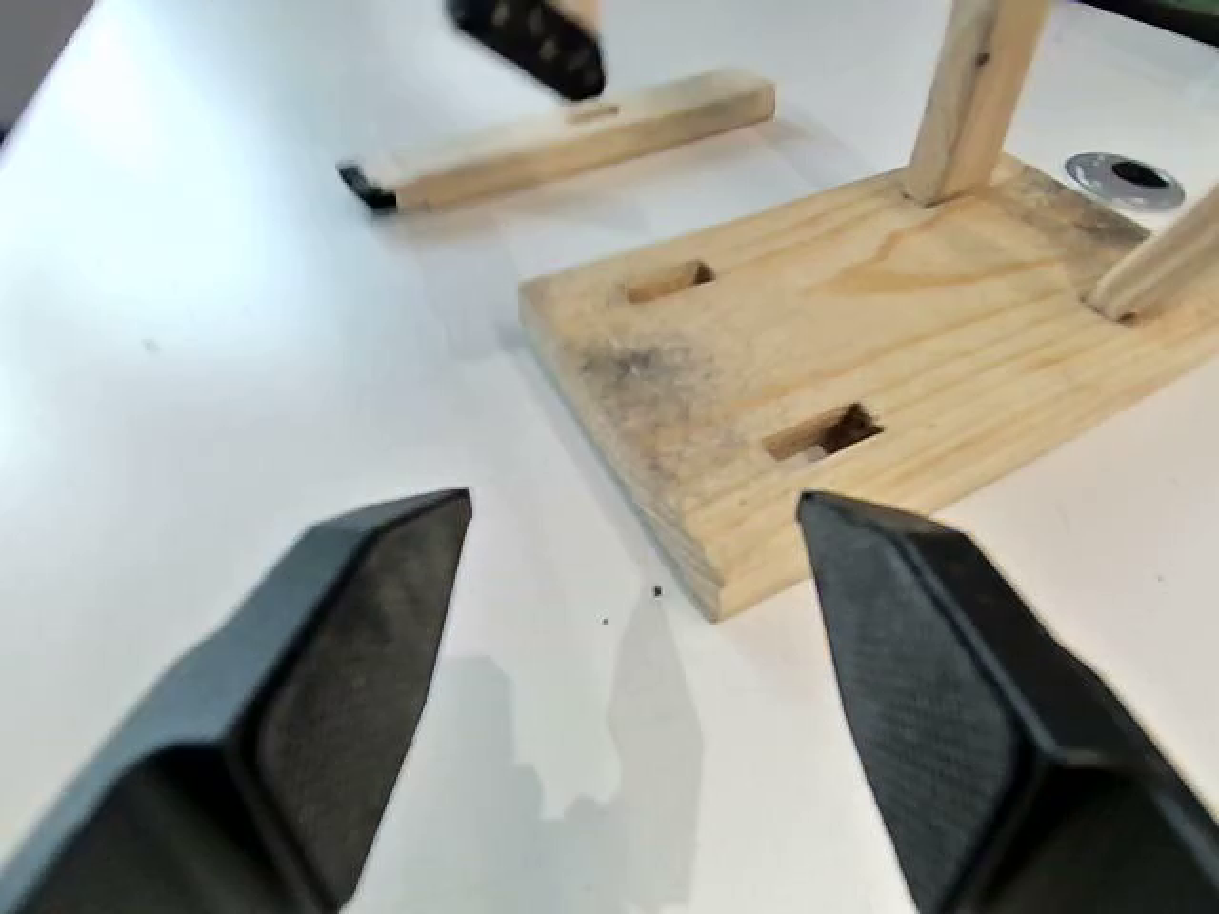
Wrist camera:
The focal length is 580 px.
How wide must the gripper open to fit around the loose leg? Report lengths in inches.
1.4 in.
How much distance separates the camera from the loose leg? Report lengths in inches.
11.6 in.
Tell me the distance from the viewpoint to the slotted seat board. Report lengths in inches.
7.2 in.
